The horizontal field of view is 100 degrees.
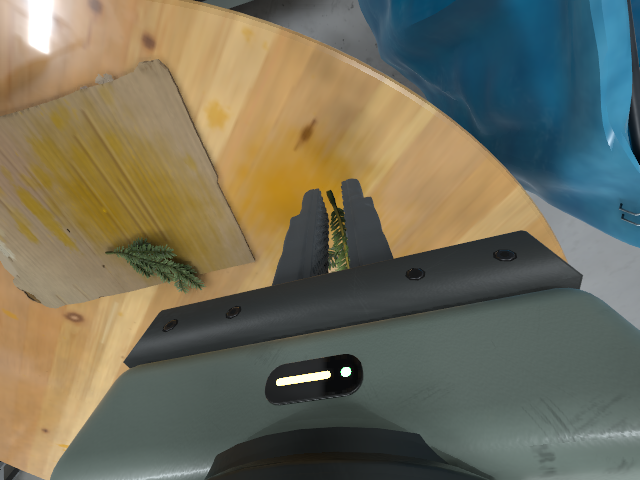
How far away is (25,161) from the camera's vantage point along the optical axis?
0.256 m

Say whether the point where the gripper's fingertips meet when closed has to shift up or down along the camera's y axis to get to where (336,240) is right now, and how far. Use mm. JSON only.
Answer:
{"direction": "down", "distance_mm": 27}

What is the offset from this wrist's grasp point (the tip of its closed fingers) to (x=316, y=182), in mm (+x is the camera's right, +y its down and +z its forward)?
(-13, -28, 74)

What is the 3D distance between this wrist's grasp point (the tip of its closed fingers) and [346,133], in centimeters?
8.4

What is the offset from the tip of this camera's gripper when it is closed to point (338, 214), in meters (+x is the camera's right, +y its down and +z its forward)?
(0.002, 0.010, -0.001)

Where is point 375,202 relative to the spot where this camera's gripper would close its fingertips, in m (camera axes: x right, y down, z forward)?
(0.045, -0.010, 0.082)

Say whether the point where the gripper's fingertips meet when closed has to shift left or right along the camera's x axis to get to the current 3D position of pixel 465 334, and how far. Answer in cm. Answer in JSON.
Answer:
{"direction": "right", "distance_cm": 1.6}

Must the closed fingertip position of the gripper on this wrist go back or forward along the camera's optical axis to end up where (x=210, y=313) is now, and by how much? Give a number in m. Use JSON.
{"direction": "back", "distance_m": 0.105}

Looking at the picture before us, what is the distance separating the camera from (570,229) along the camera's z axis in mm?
1089

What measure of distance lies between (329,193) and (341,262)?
0.052 m

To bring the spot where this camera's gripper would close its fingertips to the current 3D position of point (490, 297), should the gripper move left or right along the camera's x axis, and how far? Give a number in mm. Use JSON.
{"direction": "right", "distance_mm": 26}

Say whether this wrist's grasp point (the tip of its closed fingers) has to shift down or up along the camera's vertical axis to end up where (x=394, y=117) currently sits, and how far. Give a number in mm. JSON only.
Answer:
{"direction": "up", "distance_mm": 76}

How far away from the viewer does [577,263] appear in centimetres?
116.9

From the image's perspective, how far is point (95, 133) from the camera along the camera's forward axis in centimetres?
24.1

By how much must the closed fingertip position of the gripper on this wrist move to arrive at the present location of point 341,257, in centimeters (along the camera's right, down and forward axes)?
(0.5, 3.9, 1.0)

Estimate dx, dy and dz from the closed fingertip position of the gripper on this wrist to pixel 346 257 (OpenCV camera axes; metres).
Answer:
(0.009, 0.039, 0.011)

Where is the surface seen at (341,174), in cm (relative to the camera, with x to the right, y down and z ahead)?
(2.0, -6.2, 25.3)

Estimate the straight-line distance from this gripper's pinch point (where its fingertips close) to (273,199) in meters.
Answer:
0.103
